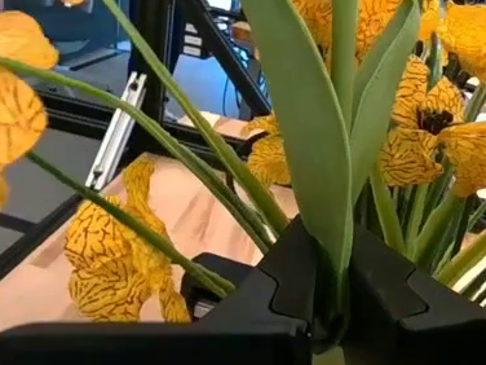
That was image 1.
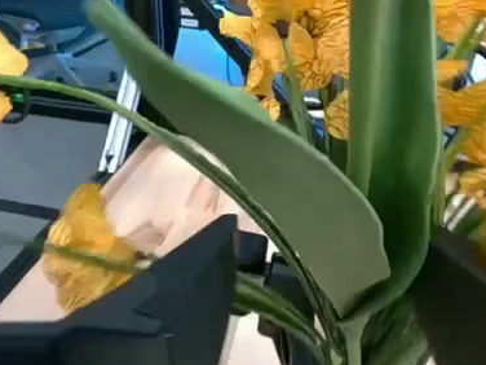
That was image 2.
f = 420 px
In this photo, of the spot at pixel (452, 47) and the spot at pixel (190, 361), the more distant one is the spot at pixel (452, 47).
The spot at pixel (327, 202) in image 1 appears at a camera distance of 8.8 cm.
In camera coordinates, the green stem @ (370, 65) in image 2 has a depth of 6.9 cm.
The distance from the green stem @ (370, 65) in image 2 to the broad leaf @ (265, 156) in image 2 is 2.6 cm.
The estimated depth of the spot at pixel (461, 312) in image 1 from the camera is 5.9 cm.
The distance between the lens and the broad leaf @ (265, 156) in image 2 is 6.0 cm.
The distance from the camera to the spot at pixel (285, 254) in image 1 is 8.1 cm.
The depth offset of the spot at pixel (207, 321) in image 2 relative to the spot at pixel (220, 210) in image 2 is -39.5 cm.
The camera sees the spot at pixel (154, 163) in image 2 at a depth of 54.3 cm.
